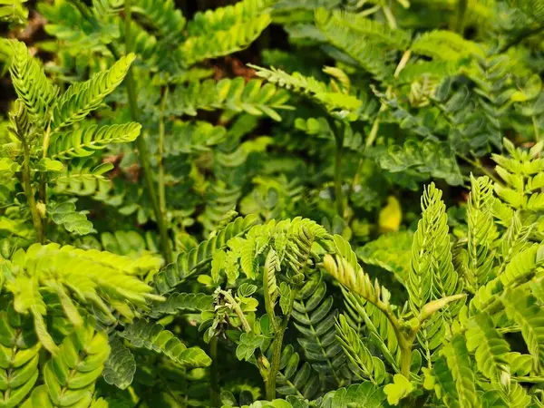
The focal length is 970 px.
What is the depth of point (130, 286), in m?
0.383
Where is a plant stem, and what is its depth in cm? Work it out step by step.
Location: (161, 155)
Opposite edges: (163, 218), (166, 86)
Size in the image = √((166 − 163)² + (218 − 86)²) = 132 px
Physical size ≈ 7.7 cm
Distance from the camera = focal length × physical size / size in the image = 970 × 7.7 / 132 = 56.6 cm
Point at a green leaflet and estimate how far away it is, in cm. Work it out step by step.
Location: (164, 344)
Opposite edges: (127, 327), (209, 364)
Size in the image = √((209 − 127)² + (364 − 327)²) = 90 px
Physical size ≈ 4.1 cm
Distance from the camera = focal length × physical size / size in the image = 970 × 4.1 / 90 = 44.2 cm
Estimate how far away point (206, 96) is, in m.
0.569
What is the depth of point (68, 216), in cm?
45.4
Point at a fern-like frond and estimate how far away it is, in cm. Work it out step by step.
Location: (77, 282)
Opposite edges: (6, 282), (159, 296)
Size in the image = √((159 − 6)² + (296 − 282)²) = 154 px
Physical size ≈ 6.1 cm
Distance from the camera = focal length × physical size / size in the image = 970 × 6.1 / 154 = 38.4 cm
